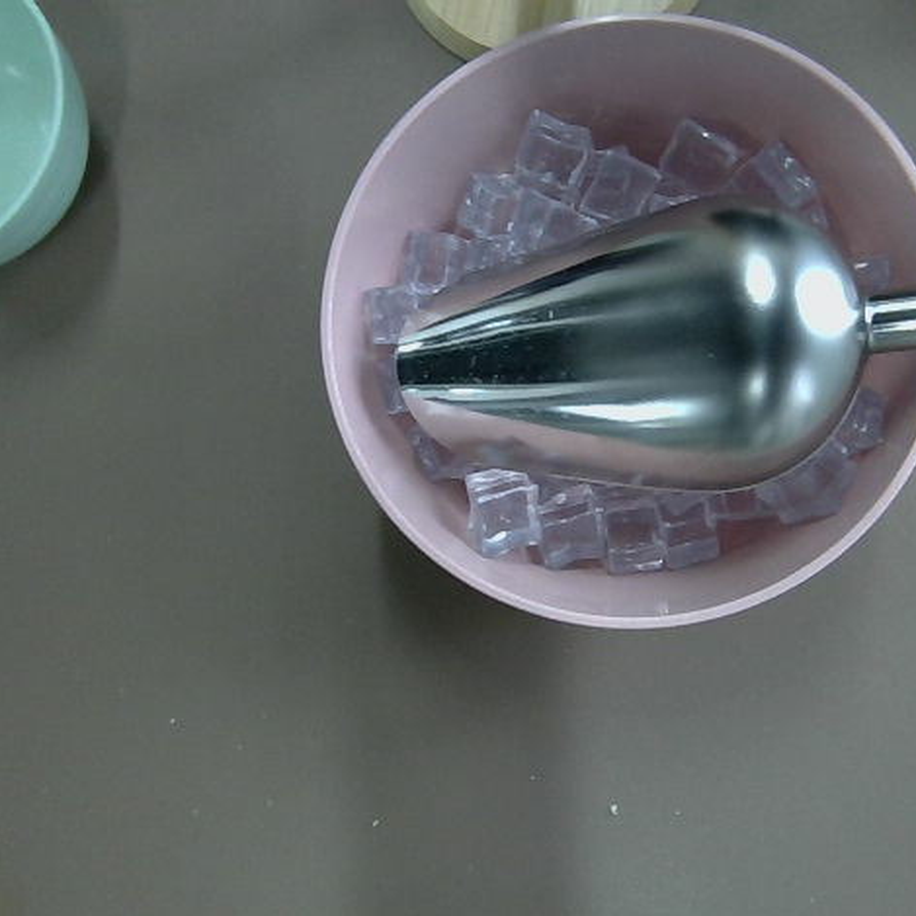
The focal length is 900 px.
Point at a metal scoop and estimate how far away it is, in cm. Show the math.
Location: (682, 350)
Edge pixels: (733, 202), (820, 443)
Span in pixels = √((820 - 733)² + (443 - 202)²) = 256 px
Physical span ≈ 7.9 cm
Depth = focal length × physical span / span in pixels = 900 × 7.9 / 256 = 27.8 cm
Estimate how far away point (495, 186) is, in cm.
33.1
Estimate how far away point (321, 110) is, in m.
0.405
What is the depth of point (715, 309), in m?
0.270
